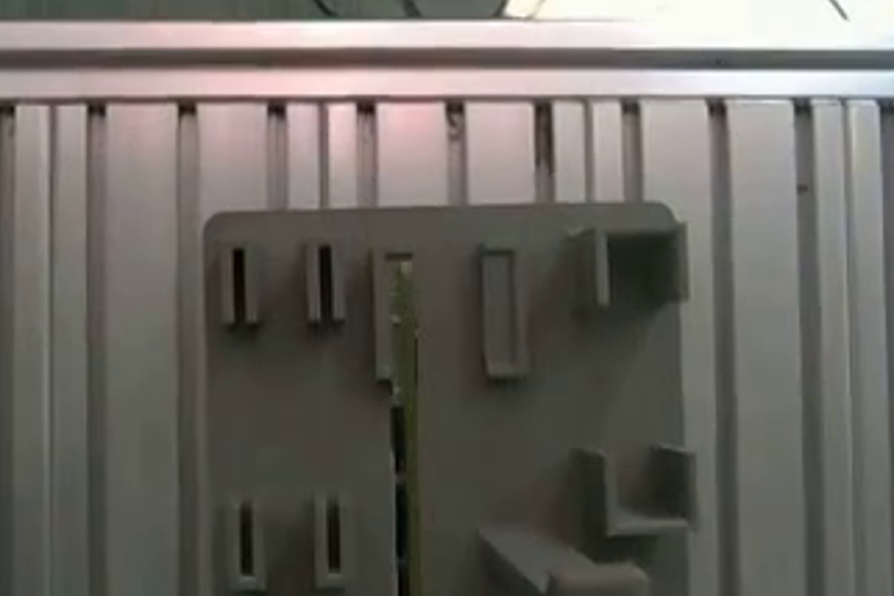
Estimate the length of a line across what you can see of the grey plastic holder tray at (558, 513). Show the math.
True size ≈ 20.1 cm
Edge pixels: (206, 469), (687, 449)
Size in the image = sqrt((687 - 206)^2 + (469 - 449)^2) = 481 px
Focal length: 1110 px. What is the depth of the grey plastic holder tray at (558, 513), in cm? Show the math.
Distance from the camera = focal length * true size / size in the image = 1110 * 20.1 / 481 = 46.4 cm
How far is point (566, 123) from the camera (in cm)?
49.1
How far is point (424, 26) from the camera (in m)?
0.491
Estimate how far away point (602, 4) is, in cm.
136.6
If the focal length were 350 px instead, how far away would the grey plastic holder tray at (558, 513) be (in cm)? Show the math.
Distance from the camera = focal length * true size / size in the image = 350 * 20.1 / 481 = 14.6 cm
